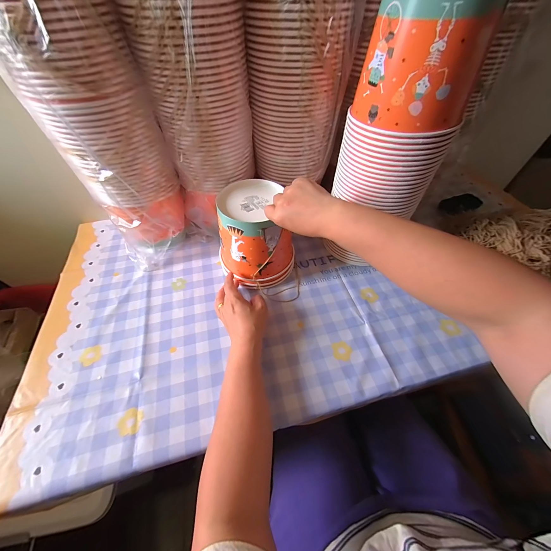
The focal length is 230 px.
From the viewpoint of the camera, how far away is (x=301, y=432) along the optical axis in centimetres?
45.7

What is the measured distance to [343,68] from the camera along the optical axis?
1.159 feet

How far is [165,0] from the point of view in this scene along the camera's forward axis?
0.887ft

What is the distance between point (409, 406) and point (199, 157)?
662mm

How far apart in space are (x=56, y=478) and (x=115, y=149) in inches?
18.78

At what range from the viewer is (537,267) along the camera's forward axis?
0.49 meters

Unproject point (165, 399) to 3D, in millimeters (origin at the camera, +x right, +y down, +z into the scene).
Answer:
(-172, 194, 367)

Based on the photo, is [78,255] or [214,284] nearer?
[214,284]

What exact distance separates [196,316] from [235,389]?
7.23 inches

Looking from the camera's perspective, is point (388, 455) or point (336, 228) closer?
point (336, 228)

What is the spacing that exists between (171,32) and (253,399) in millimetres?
481

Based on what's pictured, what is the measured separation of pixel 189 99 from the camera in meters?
0.34

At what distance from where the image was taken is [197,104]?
343 millimetres

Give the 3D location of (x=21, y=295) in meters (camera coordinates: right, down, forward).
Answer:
(-0.895, 0.072, 0.824)

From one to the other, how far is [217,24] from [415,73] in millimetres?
254

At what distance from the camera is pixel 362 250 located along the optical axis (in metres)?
0.28

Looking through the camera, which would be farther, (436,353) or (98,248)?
(98,248)

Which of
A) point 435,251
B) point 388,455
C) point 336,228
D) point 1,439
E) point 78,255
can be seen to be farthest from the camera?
point 78,255

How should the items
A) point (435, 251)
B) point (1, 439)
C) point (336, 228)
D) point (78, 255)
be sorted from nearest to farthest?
point (435, 251) → point (336, 228) → point (1, 439) → point (78, 255)

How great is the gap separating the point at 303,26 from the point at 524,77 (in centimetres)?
119.3

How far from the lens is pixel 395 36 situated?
271 mm

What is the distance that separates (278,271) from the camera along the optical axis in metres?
0.48

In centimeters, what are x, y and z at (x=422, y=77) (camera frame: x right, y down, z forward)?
(17.4, -23.4, 27.6)
